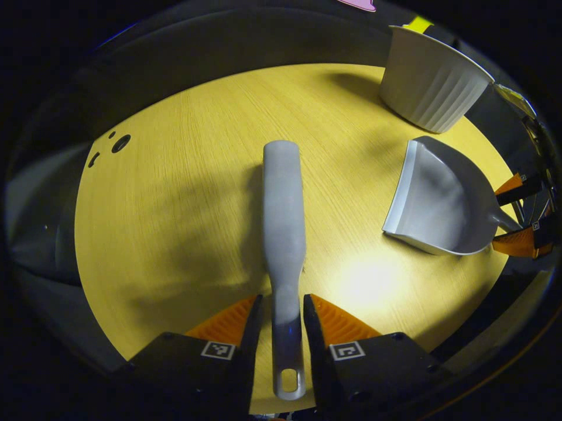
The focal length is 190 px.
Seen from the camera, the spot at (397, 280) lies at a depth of 6 in.
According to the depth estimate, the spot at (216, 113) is 10 in from the camera.
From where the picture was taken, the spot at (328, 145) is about 9 in away.
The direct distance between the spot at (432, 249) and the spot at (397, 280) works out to 2 in.
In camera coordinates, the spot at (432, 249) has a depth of 6 in.
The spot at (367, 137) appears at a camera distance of 9 in.
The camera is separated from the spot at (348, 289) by 6 in.
